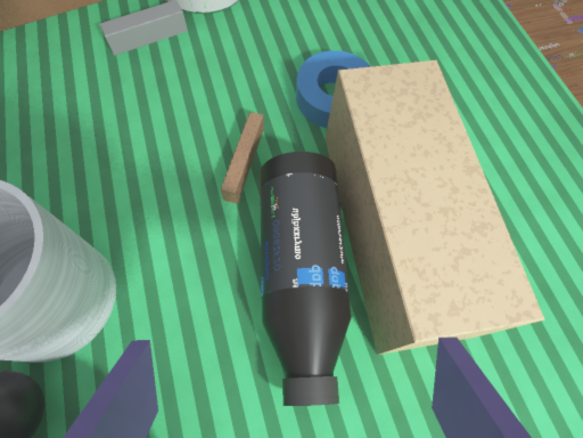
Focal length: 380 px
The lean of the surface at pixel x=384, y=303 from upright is 0°.
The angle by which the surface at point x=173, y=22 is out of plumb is 0°.
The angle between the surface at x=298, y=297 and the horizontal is 12°.
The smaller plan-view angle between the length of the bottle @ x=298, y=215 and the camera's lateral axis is 88°.
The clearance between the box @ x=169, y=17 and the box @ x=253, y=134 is 11.8 cm.
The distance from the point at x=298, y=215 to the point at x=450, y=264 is 8.3 cm.
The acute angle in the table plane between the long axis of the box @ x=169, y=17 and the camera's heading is 57°.
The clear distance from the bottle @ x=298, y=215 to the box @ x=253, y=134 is 1.4 cm.
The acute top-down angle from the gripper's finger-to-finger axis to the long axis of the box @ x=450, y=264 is 81°.
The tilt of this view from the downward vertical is 24°.
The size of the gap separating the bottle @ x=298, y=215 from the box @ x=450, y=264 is 0.5 cm.
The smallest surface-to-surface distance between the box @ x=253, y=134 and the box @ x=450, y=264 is 4.9 cm.
